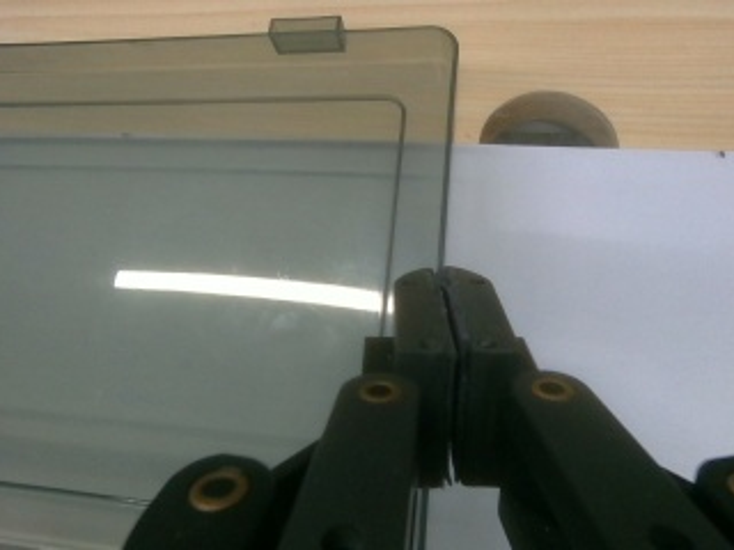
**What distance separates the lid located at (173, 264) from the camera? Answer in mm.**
170 mm

